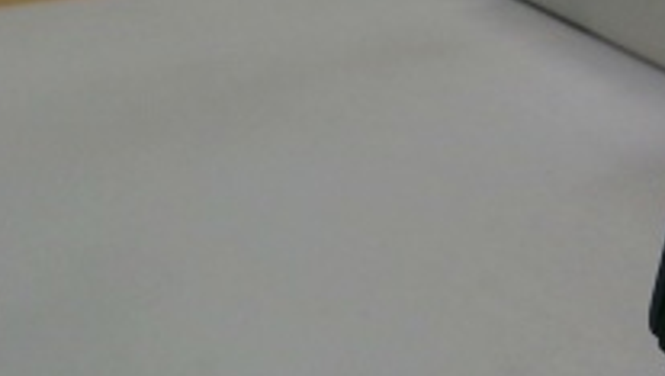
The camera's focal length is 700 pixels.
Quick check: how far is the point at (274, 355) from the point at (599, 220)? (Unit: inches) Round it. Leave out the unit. 7
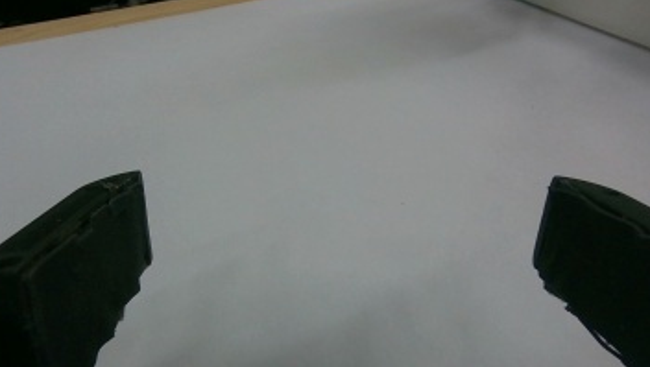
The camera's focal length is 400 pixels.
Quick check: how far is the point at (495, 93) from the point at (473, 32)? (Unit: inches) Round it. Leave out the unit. 4
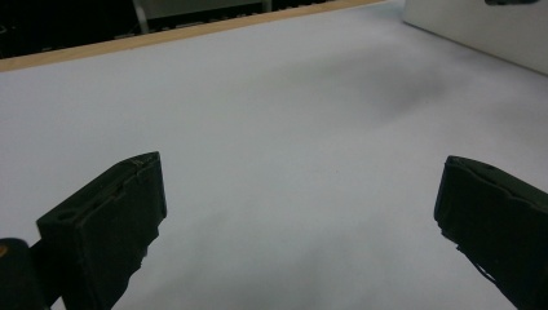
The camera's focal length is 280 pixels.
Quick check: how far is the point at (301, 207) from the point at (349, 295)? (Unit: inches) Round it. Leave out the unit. 2
